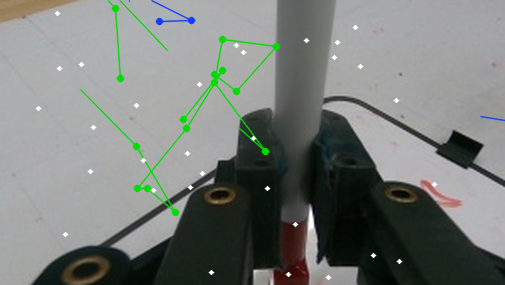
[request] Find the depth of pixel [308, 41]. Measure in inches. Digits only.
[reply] 3
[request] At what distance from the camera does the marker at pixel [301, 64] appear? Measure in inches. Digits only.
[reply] 3
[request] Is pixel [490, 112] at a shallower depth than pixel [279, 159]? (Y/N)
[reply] N
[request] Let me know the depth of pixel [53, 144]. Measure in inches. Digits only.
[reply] 7
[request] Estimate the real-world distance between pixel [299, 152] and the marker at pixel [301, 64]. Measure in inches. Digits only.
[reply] 1
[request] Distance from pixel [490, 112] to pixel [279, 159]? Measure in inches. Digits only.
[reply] 7
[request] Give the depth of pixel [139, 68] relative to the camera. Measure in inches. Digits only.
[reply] 9
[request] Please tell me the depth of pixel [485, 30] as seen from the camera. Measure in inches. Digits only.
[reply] 11
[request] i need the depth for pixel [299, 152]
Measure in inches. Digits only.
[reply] 4
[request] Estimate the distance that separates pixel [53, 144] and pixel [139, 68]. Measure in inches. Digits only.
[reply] 3
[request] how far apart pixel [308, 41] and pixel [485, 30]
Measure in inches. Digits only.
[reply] 11
